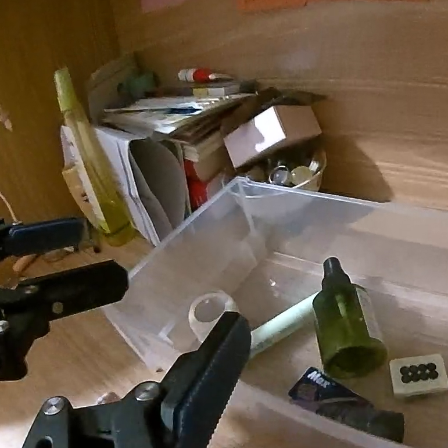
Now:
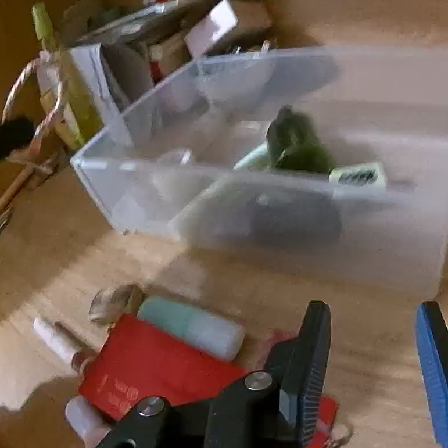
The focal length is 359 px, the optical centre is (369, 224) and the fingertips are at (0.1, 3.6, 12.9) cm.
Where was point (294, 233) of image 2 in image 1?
[350, 445]
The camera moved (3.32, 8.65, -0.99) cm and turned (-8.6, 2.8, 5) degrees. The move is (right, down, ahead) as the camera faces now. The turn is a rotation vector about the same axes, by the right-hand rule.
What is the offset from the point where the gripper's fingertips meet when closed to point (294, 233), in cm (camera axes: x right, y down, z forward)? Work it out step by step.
Match in image 1: (350, 445)
Lens distortion: too large to triangulate
Depth ≈ 17.5 cm
Right of the camera = (x - centre x) * depth / focal length = (294 - 369) * 17.5 / 359 = -3.7 cm
Down from the camera = (y - centre y) * depth / focal length = (233 - 224) * 17.5 / 359 = 0.4 cm
Offset = (right, down, depth) - fingertips = (-3.7, 0.4, 17.5) - (0.1, 3.6, 12.9) = (-3.8, -3.2, 4.6) cm
Between the fingers? no
